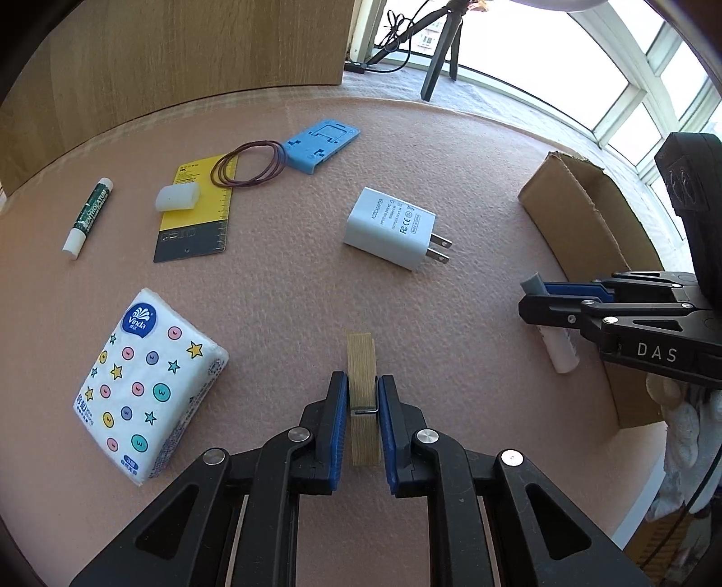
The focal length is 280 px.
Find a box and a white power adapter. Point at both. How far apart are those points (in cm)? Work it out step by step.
Box: pixel (582, 217), depth ≈ 16.3 cm
White power adapter: pixel (388, 226), depth ≈ 14.5 cm
Gap in the image plane ≈ 16.7 cm
Depth gap = 16.3 - 14.5 = 1.8 cm
Distance = √(gap in the image plane² + depth gap²) = √(16.7² + 1.8²) = 16.8 cm
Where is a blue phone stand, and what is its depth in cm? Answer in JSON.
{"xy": [322, 142], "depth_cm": 19.0}
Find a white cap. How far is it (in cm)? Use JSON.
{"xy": [178, 197], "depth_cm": 13.9}
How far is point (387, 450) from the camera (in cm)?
8.0
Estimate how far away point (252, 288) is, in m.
0.140
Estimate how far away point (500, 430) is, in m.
0.136
